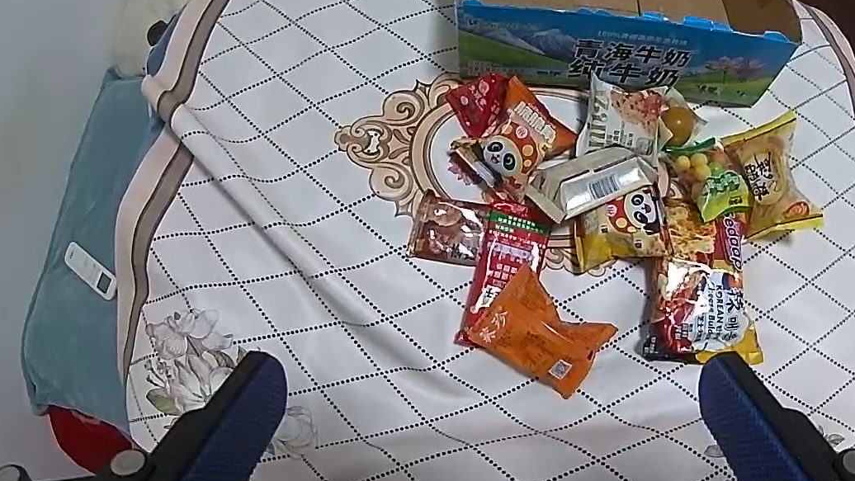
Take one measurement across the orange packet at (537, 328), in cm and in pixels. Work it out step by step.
Real span ≈ 8.3 cm
Opposite edges: (494, 299), (591, 366)
Span in the image = √((591 − 494)² + (366 − 299)²) = 118 px
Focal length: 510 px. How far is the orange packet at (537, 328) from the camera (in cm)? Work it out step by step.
Depth = focal length × real span ÷ span in the image = 510 × 8.3 ÷ 118 = 35.9 cm
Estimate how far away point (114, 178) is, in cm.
76.2
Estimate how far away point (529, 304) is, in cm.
34.7
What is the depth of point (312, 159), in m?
0.37
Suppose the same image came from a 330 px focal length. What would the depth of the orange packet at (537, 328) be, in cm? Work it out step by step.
Depth = focal length × real span ÷ span in the image = 330 × 8.3 ÷ 118 = 23.2 cm
